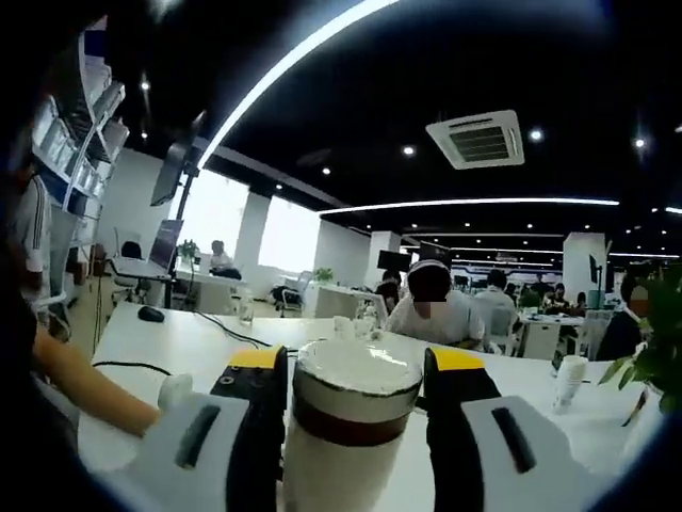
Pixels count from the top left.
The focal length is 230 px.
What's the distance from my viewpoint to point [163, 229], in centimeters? 79.5 centimeters
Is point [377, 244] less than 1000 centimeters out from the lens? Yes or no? yes
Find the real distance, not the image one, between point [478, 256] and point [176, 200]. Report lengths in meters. 6.926 meters
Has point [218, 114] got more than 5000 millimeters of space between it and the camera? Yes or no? no
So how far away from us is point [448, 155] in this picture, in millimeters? 2360 millimeters
